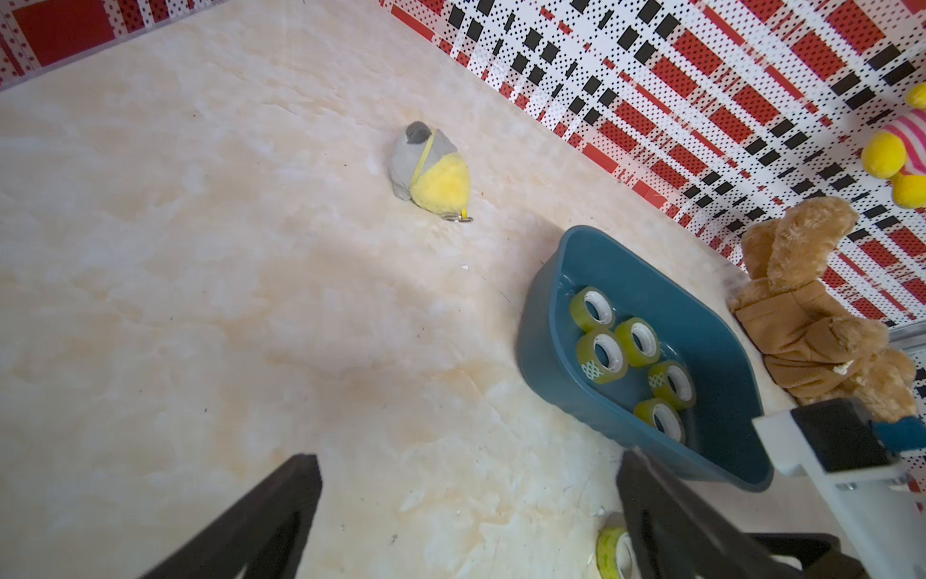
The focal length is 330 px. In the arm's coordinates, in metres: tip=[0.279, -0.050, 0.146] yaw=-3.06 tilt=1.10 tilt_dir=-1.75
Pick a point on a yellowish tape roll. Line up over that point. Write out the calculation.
Yellowish tape roll: at (670, 379)
Where the gripper would land: (368, 489)
Gap right in the image ~ 0.317 m
Gap up in the image ~ 0.105 m
Image right, in the arm's axes = (cos(yaw), sin(yaw)) = (cos(-3.06), sin(-3.06)) = (-0.997, -0.082)
Image up, in the arm's axes = (-sin(yaw), cos(yaw)) = (0.082, -0.997)
Move = gap right * image right + gap up * image up = 0.317 * (-0.997, -0.082) + 0.105 * (0.082, -0.997) = (-0.307, -0.131) m
Goal = tip + move = (0.279, -0.050) + (-0.307, -0.131) = (-0.028, -0.181) m
Distance to move = sqrt((-0.307)**2 + (-0.131)**2) = 0.334 m
Already lined up (within 0.02 m)? 0.334 >= 0.02, so no
